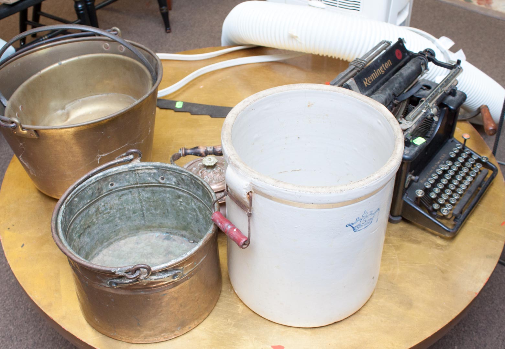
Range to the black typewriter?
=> 1.63 m.
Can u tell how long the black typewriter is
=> 0.44 m.
